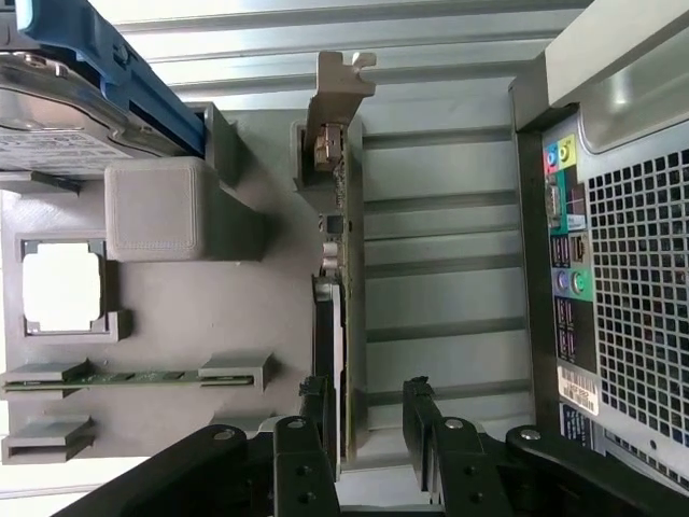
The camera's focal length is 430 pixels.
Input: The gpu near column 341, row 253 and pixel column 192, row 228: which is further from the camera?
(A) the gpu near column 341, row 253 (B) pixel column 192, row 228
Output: A
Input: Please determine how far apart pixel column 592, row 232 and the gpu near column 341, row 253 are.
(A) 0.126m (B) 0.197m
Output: A
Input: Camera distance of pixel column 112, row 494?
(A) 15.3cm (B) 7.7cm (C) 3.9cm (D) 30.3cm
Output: B
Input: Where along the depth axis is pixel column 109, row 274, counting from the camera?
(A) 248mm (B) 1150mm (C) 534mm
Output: A
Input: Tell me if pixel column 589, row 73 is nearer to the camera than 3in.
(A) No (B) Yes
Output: A
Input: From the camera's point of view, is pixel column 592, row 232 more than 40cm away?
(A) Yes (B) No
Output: B
